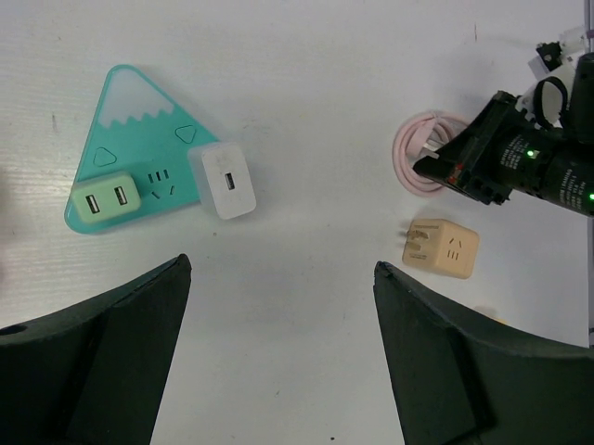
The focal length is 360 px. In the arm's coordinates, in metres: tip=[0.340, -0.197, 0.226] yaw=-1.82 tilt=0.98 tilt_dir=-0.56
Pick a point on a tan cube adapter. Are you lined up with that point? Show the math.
Tan cube adapter: at (442, 247)
Spot straight below the gripper: (196, 249)
Offset right in the image ~ 0.248 m
Offset up in the image ~ 0.002 m
Image right, in the arm's axes = (cos(yaw), sin(yaw)) = (cos(-1.82), sin(-1.82)) = (-0.247, -0.969)
Image up, in the arm's axes = (-sin(yaw), cos(yaw)) = (0.969, -0.247)
Move = offset right * image right + offset up * image up = 0.248 * (-0.247, -0.969) + 0.002 * (0.969, -0.247) = (-0.059, -0.241) m
Goal = tip + move = (0.340, -0.197) + (-0.059, -0.241) = (0.281, -0.438) m
Distance to move = sqrt((-0.059)**2 + (-0.241)**2) = 0.248 m
Lined up (within 0.02 m)? 0.248 >= 0.02, so no
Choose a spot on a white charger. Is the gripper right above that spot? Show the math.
White charger: at (219, 166)
Spot straight below the gripper: (196, 249)
Offset right in the image ~ 0.001 m
Offset up in the image ~ 0.063 m
Image right, in the arm's axes = (cos(yaw), sin(yaw)) = (cos(-1.82), sin(-1.82)) = (-0.247, -0.969)
Image up, in the arm's axes = (-sin(yaw), cos(yaw)) = (0.969, -0.247)
Move = offset right * image right + offset up * image up = 0.001 * (-0.247, -0.969) + 0.063 * (0.969, -0.247) = (0.061, -0.017) m
Goal = tip + move = (0.340, -0.197) + (0.061, -0.017) = (0.401, -0.214) m
Distance to move = sqrt(0.061**2 + (-0.017)**2) = 0.063 m
Lined up (within 0.02 m)? 0.063 >= 0.02, so no
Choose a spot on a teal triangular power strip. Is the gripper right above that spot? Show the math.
Teal triangular power strip: at (143, 134)
Spot straight below the gripper: (196, 249)
Offset right in the image ~ -0.049 m
Offset up in the image ~ 0.093 m
Image right, in the arm's axes = (cos(yaw), sin(yaw)) = (cos(-1.82), sin(-1.82)) = (-0.247, -0.969)
Image up, in the arm's axes = (-sin(yaw), cos(yaw)) = (0.969, -0.247)
Move = offset right * image right + offset up * image up = -0.049 * (-0.247, -0.969) + 0.093 * (0.969, -0.247) = (0.102, 0.025) m
Goal = tip + move = (0.340, -0.197) + (0.102, 0.025) = (0.442, -0.172) m
Distance to move = sqrt(0.102**2 + 0.025**2) = 0.105 m
Lined up (within 0.02 m)? 0.105 >= 0.02, so no
